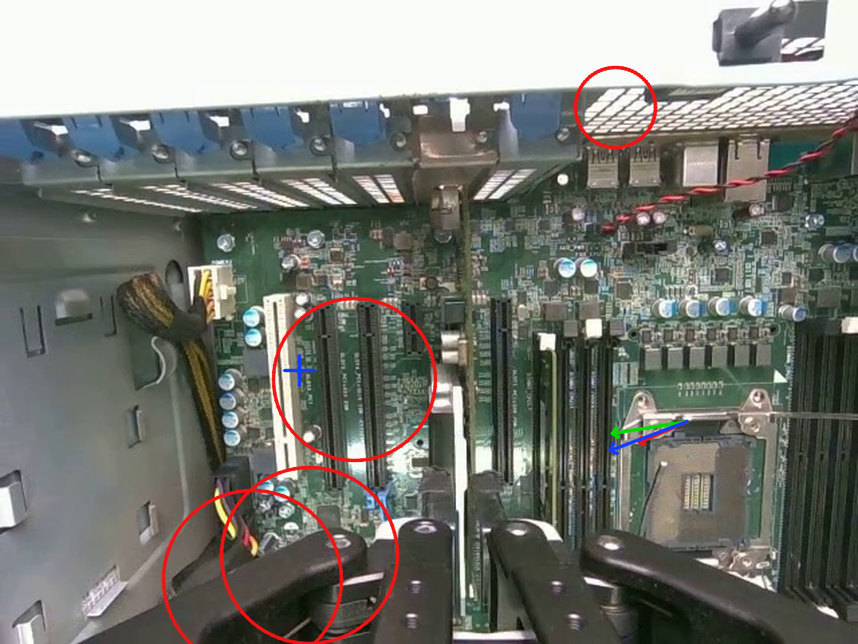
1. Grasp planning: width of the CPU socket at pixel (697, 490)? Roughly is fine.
5 centimeters
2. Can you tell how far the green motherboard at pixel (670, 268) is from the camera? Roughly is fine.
24 centimeters
